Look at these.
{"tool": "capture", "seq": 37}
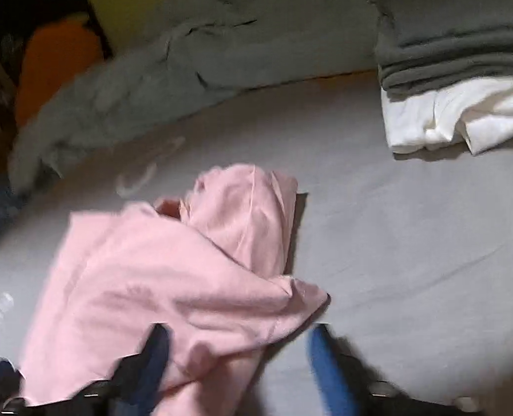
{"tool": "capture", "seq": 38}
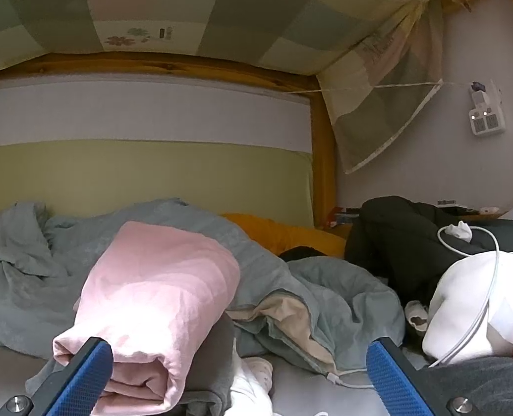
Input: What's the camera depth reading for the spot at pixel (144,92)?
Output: The depth is 107 cm.
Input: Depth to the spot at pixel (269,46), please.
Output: Somewhere near 98 cm.
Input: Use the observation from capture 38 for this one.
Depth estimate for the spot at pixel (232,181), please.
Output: About 115 cm.
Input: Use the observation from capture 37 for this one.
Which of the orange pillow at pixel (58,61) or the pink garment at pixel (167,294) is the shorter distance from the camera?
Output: The pink garment, I think.
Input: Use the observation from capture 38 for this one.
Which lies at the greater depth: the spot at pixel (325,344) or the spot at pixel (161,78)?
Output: Looks like the spot at pixel (161,78).
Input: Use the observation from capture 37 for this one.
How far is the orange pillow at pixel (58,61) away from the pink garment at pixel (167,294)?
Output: Somewhere around 110 cm.
